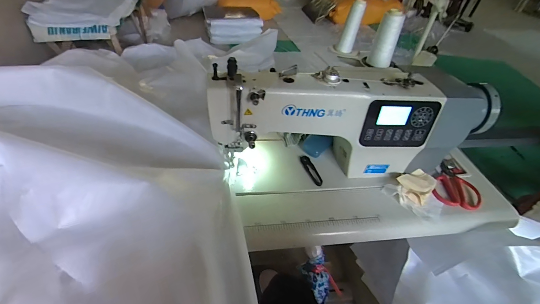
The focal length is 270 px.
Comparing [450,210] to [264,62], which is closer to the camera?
[450,210]

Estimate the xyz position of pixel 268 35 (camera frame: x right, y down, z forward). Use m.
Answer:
(-0.014, -0.843, 1.985)

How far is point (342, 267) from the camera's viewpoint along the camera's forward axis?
3.856 feet

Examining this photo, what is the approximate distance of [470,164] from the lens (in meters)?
0.717

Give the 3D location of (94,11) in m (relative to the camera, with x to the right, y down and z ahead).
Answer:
(-1.138, -0.913, 1.785)

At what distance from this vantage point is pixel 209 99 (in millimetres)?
484

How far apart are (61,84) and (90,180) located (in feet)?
1.146

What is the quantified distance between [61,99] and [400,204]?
83.9 cm

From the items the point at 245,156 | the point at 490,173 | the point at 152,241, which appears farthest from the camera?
the point at 490,173

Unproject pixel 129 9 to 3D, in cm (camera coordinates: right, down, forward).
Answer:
(-110.5, -111.6, 215.6)

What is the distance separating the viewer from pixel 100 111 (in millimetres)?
658

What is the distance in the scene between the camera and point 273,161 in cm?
71.3

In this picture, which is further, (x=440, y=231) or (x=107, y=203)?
(x=440, y=231)

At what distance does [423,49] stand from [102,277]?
977 mm

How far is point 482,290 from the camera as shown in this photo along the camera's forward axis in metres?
0.681

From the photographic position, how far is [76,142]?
1.842 feet

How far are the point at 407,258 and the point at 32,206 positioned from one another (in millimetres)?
877

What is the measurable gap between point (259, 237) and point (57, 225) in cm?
34.4

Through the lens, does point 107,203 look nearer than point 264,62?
Yes

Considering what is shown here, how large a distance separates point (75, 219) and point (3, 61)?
1.773 metres

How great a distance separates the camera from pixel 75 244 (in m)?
0.435

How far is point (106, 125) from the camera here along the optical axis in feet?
2.041

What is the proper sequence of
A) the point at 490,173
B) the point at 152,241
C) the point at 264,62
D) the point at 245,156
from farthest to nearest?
1. the point at 264,62
2. the point at 490,173
3. the point at 245,156
4. the point at 152,241
